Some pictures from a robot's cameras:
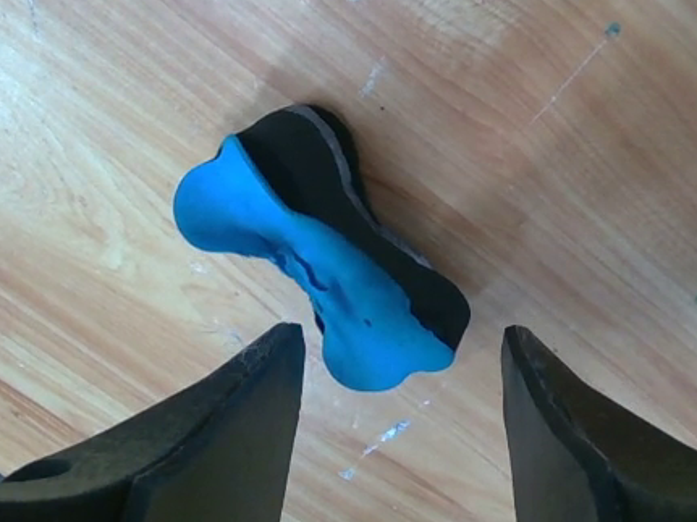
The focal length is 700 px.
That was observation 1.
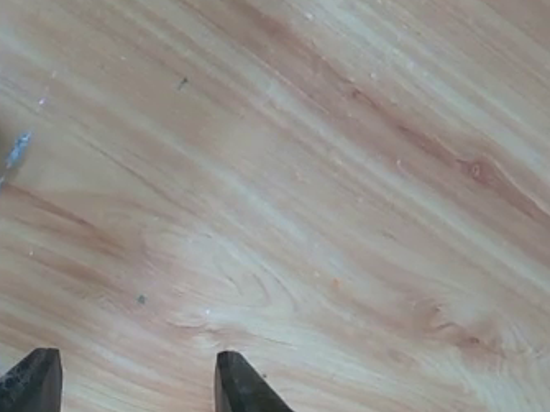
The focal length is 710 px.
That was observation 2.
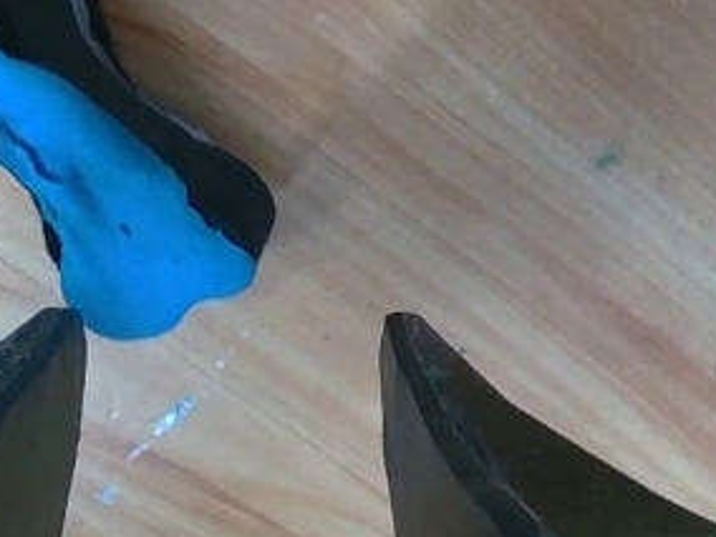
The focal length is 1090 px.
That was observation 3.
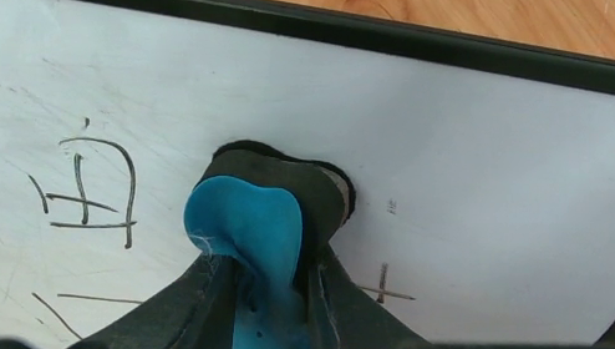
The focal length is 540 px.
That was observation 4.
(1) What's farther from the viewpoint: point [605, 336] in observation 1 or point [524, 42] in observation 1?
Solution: point [605, 336] in observation 1
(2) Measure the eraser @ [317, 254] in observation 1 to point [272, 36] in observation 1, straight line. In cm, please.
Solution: 5.1 cm
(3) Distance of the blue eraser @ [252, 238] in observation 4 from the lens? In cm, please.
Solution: 12.0 cm
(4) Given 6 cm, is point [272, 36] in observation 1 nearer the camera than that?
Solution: no
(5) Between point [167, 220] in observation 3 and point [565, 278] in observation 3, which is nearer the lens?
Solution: point [167, 220] in observation 3
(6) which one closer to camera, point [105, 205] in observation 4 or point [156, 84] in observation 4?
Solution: point [156, 84] in observation 4
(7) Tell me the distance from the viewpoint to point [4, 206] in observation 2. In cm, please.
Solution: 24.3 cm
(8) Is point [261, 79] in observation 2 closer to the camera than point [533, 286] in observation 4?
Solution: no
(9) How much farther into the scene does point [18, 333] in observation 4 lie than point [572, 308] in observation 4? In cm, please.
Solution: 7.1 cm
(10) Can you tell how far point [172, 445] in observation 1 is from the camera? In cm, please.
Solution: 8.7 cm
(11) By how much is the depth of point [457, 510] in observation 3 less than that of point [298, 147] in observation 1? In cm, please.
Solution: 5.9 cm
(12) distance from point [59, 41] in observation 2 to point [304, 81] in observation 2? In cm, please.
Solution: 8.3 cm
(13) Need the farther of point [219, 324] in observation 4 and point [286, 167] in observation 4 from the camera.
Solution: point [286, 167] in observation 4
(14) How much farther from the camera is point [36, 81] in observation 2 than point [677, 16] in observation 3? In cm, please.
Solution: 6.7 cm
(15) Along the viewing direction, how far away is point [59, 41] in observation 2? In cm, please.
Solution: 23.0 cm
